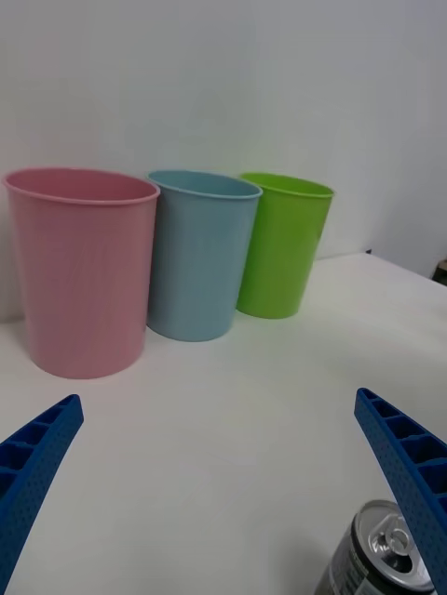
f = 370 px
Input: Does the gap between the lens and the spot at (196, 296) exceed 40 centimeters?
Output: yep
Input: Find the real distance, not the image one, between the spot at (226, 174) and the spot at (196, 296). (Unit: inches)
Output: 10.2 inches
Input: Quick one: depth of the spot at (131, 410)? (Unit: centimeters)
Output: 42.0 centimeters
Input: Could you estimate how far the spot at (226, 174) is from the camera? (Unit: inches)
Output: 25.6 inches
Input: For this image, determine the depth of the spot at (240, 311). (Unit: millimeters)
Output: 660 millimeters
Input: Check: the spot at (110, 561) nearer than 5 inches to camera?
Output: nope
